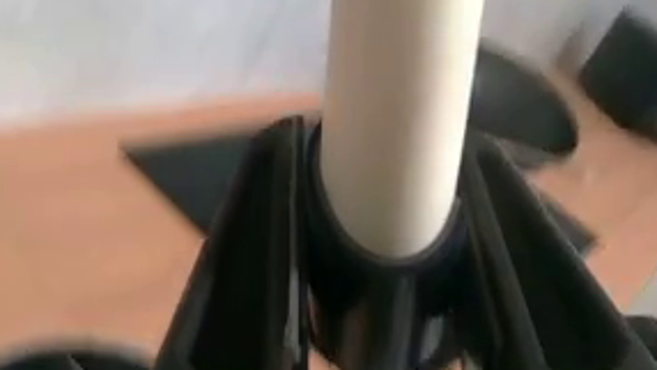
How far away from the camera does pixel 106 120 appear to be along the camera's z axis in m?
0.87

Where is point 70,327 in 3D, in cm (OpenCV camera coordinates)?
(-21.0, 11.6, 60.5)

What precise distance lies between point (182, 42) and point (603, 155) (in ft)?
3.13

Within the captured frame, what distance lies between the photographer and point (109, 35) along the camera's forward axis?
0.82m

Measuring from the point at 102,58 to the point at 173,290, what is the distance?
0.29 m

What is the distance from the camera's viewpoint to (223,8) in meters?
0.92

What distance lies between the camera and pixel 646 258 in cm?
118.1

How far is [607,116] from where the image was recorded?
5.755 feet

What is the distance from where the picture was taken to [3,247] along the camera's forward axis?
2.092ft

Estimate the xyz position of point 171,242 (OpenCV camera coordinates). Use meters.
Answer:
(-0.159, 0.058, 0.756)

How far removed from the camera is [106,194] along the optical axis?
2.507 ft

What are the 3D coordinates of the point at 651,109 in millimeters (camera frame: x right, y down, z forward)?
(727, -171, 1674)

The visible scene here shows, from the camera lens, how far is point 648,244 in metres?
1.24

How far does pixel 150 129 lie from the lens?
0.90 m
